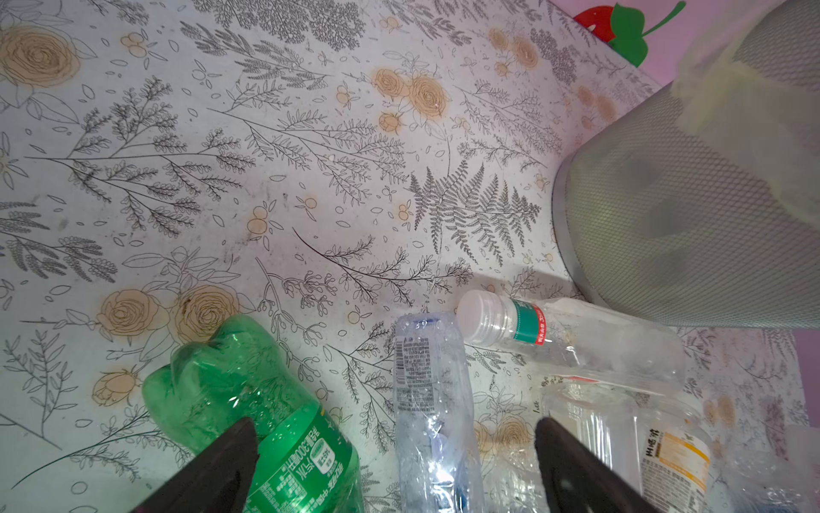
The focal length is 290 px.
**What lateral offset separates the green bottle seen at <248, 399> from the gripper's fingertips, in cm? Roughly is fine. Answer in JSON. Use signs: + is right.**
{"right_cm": -8}

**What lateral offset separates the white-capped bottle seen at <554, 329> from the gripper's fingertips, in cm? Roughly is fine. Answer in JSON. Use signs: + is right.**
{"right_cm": 12}

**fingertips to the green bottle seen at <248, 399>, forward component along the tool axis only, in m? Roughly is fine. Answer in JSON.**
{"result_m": 0.04}

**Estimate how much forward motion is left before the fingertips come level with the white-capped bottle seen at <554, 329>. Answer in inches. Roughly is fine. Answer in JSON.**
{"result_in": 5}

